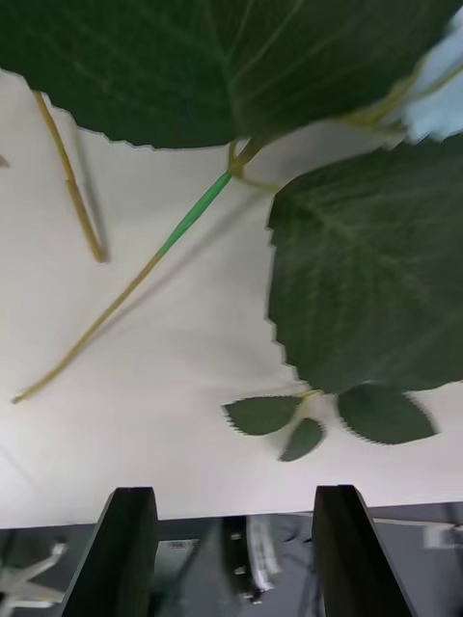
Looking at this photo, is point [272, 585] or point [244, 147] farther from where the picture was taken?
point [272, 585]

Out of the stem at [195, 213] and point [385, 316], which is closer in?
point [385, 316]

Depth estimate for point [151, 419], please. Use centimetres.
22.8

Work out whether point [21, 246] or point [98, 489] is the more distant one.
point [98, 489]

Measure the straight-line distance from point [385, 316] to point [21, 246]. Use centimetres.
16.3

